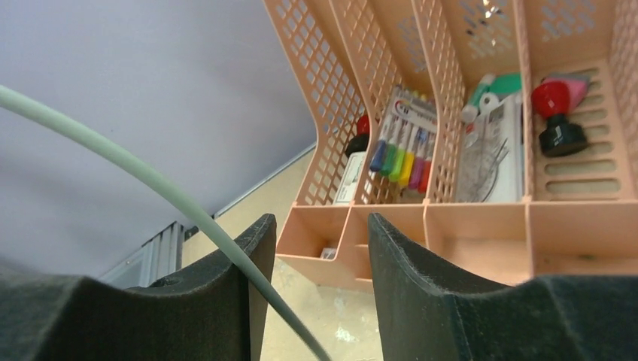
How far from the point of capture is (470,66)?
0.447m

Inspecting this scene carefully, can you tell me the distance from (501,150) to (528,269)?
0.441ft

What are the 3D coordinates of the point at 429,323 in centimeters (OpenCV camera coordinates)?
(2.0, 2.6, 6.1)

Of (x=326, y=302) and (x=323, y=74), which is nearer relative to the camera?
(x=326, y=302)

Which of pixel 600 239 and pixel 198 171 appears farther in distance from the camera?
pixel 198 171

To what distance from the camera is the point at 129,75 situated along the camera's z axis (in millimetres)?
496

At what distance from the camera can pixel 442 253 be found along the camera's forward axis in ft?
1.064

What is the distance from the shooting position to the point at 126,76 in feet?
1.626

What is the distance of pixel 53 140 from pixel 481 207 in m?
0.626

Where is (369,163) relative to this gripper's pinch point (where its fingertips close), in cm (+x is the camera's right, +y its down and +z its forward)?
(5.3, -4.1, 22.7)

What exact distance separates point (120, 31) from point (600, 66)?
0.628 meters

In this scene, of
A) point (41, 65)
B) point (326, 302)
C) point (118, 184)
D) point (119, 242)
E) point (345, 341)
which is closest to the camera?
point (345, 341)

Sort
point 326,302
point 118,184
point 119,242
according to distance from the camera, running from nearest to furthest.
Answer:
point 326,302
point 118,184
point 119,242

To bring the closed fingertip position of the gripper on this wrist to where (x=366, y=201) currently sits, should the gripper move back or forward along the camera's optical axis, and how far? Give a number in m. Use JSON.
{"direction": "forward", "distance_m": 0.221}

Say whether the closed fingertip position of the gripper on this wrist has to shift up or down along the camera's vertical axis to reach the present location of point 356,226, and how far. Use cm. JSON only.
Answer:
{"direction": "down", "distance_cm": 2.8}

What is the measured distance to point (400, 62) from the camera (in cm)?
47.0

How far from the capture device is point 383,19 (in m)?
0.423

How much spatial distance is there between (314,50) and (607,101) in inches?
13.69

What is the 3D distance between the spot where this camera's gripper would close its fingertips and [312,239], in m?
0.272

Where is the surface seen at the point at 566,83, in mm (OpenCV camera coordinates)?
(268, -114, 359)

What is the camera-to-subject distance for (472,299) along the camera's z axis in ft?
0.148

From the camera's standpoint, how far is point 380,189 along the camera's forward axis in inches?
15.53

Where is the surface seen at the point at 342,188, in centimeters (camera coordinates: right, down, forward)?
(2.3, 0.3, 43.6)

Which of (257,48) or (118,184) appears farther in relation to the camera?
(118,184)

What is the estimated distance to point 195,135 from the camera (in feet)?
1.918

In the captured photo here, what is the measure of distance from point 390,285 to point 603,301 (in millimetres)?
66

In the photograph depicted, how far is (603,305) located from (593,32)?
47.1cm
